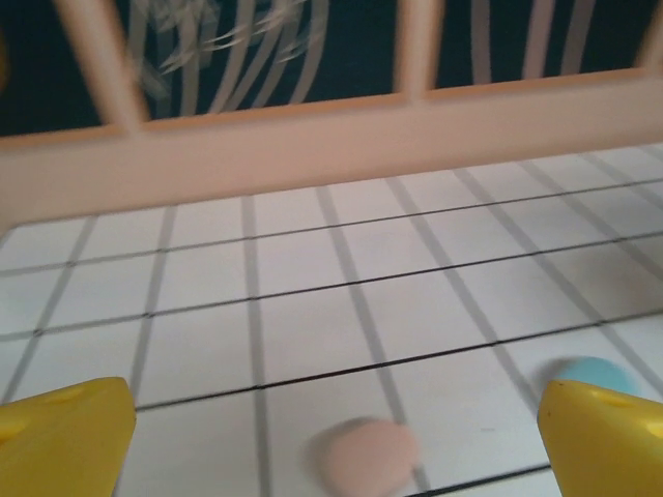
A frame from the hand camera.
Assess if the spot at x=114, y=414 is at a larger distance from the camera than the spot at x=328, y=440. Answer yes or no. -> No
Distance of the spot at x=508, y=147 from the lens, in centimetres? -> 59.7
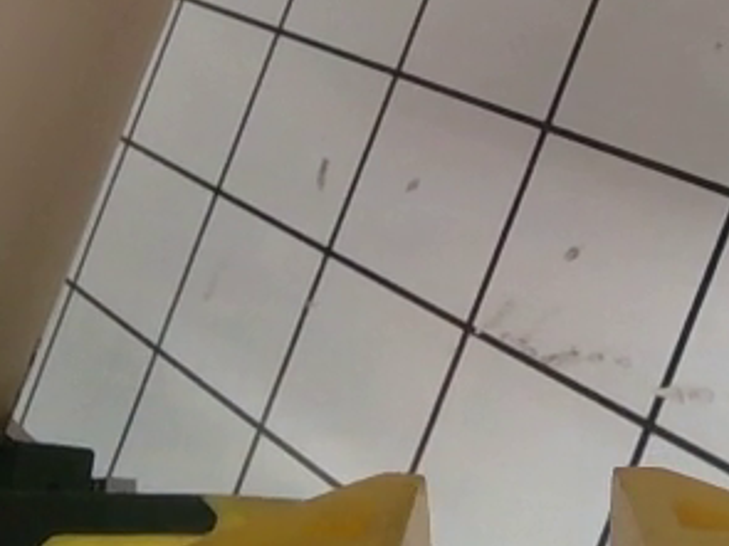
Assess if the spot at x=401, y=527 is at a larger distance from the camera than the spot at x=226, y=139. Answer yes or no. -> No
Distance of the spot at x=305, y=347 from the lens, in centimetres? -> 52.4
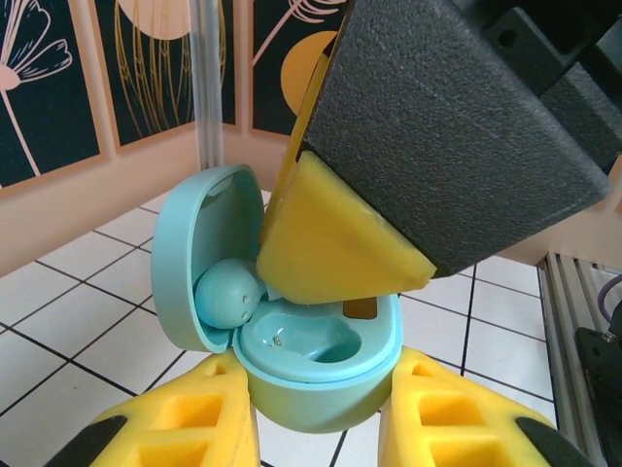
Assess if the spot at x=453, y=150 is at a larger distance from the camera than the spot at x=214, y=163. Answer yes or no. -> No
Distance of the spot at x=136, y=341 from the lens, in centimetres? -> 44.8
